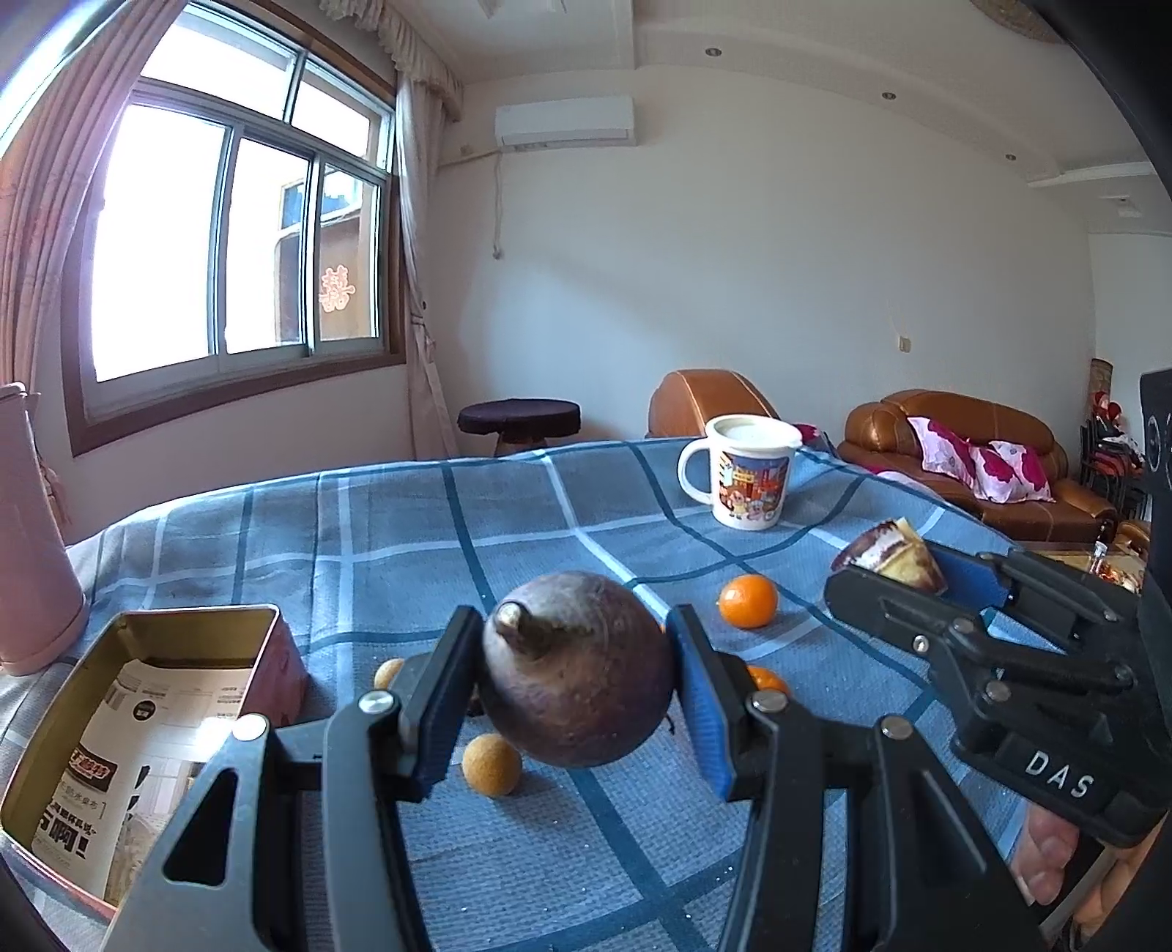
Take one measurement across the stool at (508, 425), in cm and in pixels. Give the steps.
Real span: about 55.7 cm
Edge pixels: (465, 432), (581, 416)
Apparent span = sqrt((581 - 465)^2 + (432 - 416)^2) = 117 px
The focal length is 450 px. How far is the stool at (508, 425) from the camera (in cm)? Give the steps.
Depth = focal length * real span / apparent span = 450 * 55.7 / 117 = 214.2 cm
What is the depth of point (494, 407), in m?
2.223
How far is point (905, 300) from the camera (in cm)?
200.6
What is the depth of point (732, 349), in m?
2.292
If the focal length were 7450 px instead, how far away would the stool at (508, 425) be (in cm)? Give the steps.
Depth = focal length * real span / apparent span = 7450 * 55.7 / 117 = 3546.7 cm
